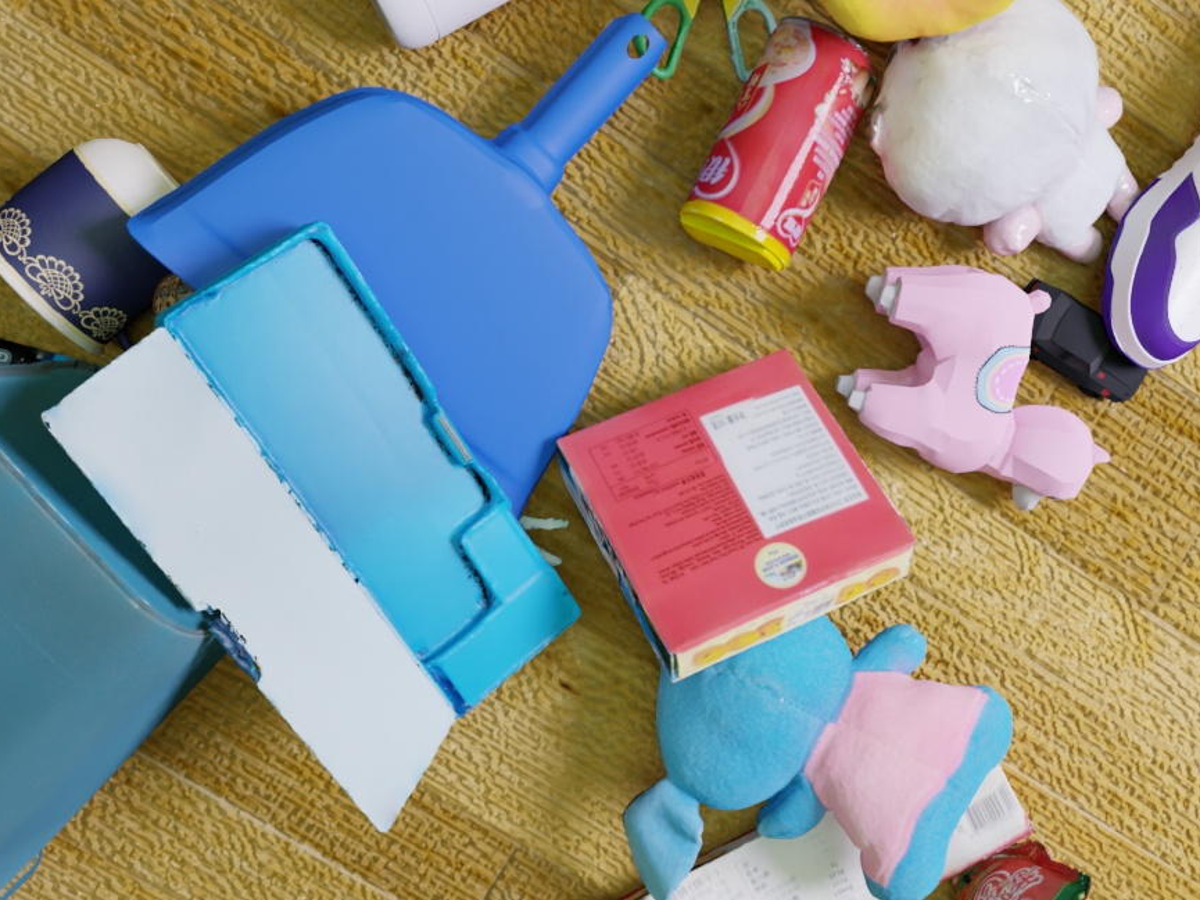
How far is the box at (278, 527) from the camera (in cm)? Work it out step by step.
Opposite edges: (173, 304), (486, 697)
Physical span ~ 23.9 cm
Span in pixels = sqrt((486 - 173)**2 + (697 - 304)**2) = 502 px
Focal length ~ 1270 px
Distance = focal length * physical span / span in pixels = 1270 * 23.9 / 502 = 60.5 cm
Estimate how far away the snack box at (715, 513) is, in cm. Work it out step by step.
Opposite edges: (610, 565), (856, 449)
Physical span ~ 14.5 cm
Span in pixels = sqrt((856 - 610)**2 + (565 - 449)**2) = 272 px
Distance = focal length * physical span / span in pixels = 1270 * 14.5 / 272 = 67.7 cm
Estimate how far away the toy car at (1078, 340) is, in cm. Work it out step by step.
Opposite edges: (1024, 290), (1147, 372)
Physical span ~ 8.7 cm
Span in pixels = sqrt((1147 - 1024)**2 + (372 - 290)**2) = 148 px
Distance = focal length * physical span / span in pixels = 1270 * 8.7 / 148 = 74.7 cm
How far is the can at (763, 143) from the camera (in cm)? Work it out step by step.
Opposite edges: (839, 32), (726, 253)
Physical span ~ 13.8 cm
Span in pixels = sqrt((839 - 726)**2 + (253 - 32)**2) = 248 px
Distance = focal length * physical span / span in pixels = 1270 * 13.8 / 248 = 70.7 cm
